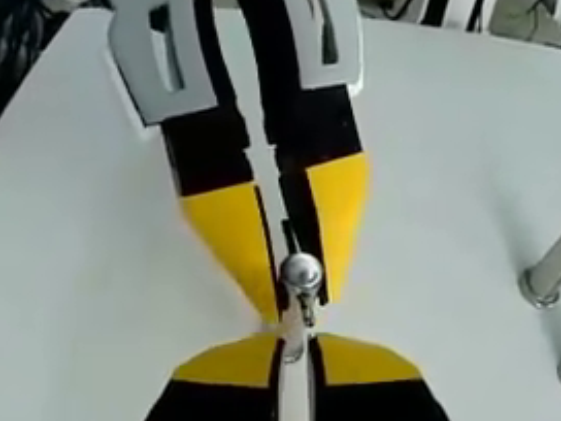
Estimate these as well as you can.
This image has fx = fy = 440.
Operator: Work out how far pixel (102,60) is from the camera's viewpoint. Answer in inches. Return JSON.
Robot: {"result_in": 12.1}
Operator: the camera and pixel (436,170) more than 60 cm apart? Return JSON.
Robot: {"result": false}
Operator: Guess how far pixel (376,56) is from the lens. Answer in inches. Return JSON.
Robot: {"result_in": 13.9}
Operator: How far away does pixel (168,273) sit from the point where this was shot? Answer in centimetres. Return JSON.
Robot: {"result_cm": 19.6}
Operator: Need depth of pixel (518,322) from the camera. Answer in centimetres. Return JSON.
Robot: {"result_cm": 19.3}
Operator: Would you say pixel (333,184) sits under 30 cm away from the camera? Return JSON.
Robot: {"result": true}
